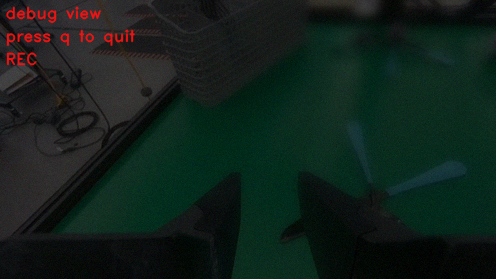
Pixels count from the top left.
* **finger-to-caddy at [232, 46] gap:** 346 millimeters
